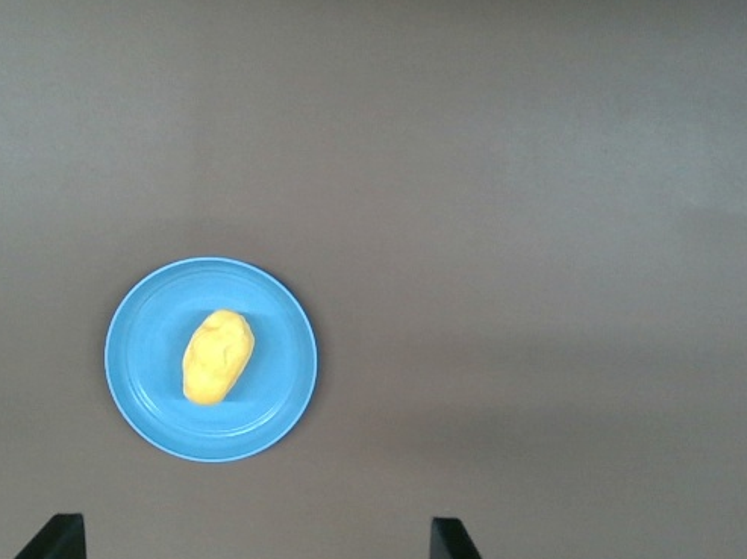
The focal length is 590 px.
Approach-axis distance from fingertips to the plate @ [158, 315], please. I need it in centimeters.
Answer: About 40.4 cm.
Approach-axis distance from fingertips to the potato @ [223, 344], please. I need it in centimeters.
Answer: About 35.1 cm.
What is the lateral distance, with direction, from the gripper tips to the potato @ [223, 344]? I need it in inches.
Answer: 2.1 in left.
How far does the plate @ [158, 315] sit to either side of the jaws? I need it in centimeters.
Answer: 12.3 cm left.
